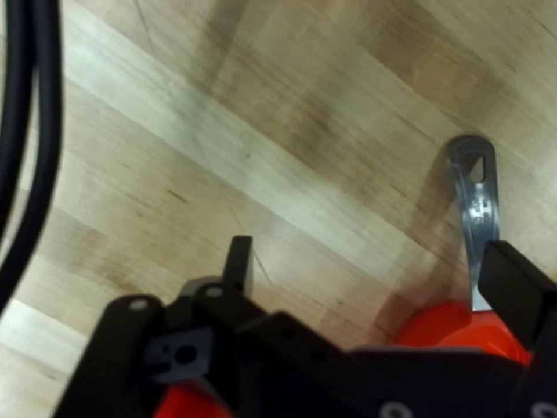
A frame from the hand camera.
[request] What distance is the surface at column 415, row 198 from the camera at? [cm] Round it.
[reply] The surface at column 415, row 198 has a depth from the camera of 20 cm.
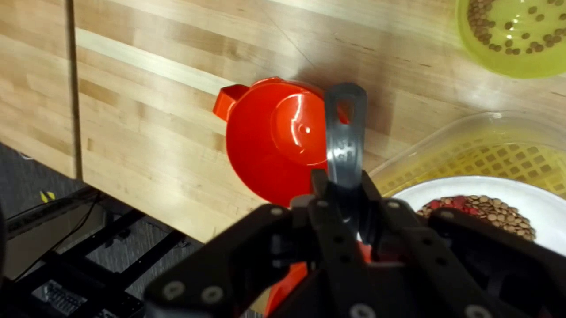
[request] What distance is the surface at column 127, row 236 from the camera at? [cm] Round it.
[reply] The surface at column 127, row 236 has a depth from the camera of 189 cm.
